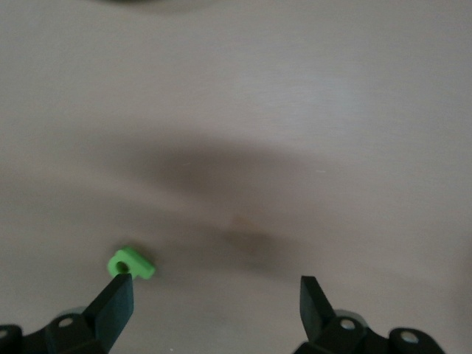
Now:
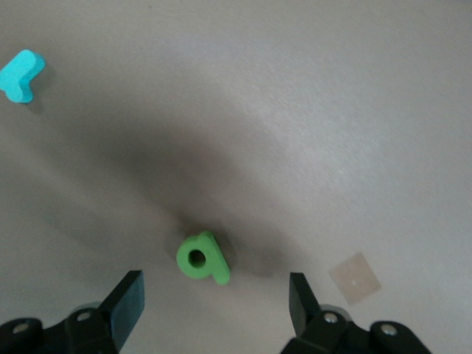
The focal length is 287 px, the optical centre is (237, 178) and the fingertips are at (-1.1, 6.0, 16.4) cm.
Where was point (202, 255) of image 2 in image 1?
[128, 264]
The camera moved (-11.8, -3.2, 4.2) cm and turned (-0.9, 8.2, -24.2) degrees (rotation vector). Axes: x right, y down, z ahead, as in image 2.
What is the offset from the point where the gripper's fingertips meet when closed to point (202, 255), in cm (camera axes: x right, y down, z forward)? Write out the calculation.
In image 1: (128, 264)
Lens distortion: small
Corrected for the turn = (128, 264) rotated by (0.9, -8.2, 24.2) degrees = (52, 201)
Disparity in x = 52 - 202 = -150 px
Pixels from centre = 52 - 237 = -185 px
Depth = (focal length * move right - pixels from centre * move ahead) / disparity = (287 * (-11.8) - (-185) * 4.2) / (-150) = (-3386.6 - (-777)) / (-150) = -2609.6 / (-150) = 17.4 cm
Right of the camera = (x - centre x) * depth / focal length = (202 - 237) * 17.4 / 287 = -2.1 cm
Down from the camera = (y - centre y) * depth / focal length = (255 - 178) * 17.4 / 287 = 4.7 cm
From the fingertips = (right, down, depth) - fingertips = (-2.1, 4.7, 17.4) - (-1.1, 6.0, 16.4) = (-1.0, -1.3, 1.0) cm
Is that point where the fingertips would close? maybe
